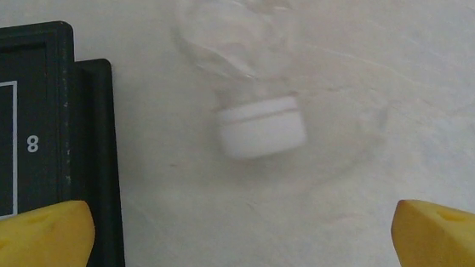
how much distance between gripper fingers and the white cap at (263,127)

32 mm.

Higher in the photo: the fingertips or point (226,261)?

The fingertips.

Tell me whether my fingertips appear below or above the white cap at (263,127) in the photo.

Below.

